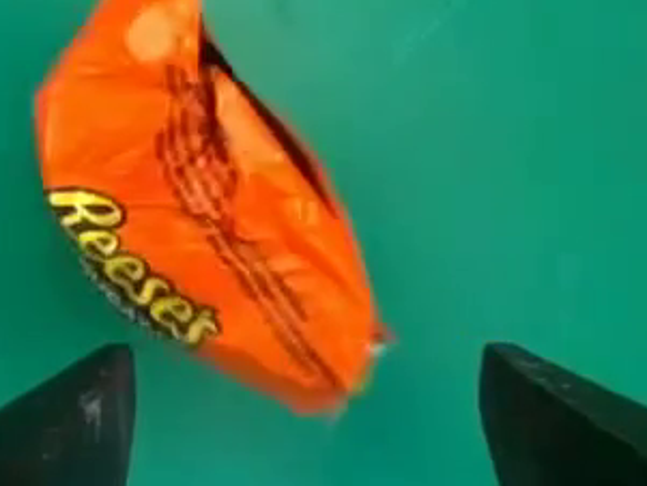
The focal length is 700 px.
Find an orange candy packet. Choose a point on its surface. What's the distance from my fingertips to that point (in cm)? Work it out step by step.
Where the fingertips would meet: pixel (316, 379), depth ≈ 10.9 cm
Orange candy packet: pixel (200, 198), depth ≈ 10.2 cm
Ahead = object depth - fingertip depth = 10.2 - 10.9 = -0.7 cm
Right of the fingertips ≈ -1.7 cm
Down from the fingertips ≈ -2.7 cm
Total distance = sqrt(ahead^2 + right^2 + down^2) = sqrt((-0.7)^2 + (-1.7)^2 + (-2.7)^2) = 3.3 cm
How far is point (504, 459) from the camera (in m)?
0.100
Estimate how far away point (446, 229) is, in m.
0.134
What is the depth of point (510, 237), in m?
0.137
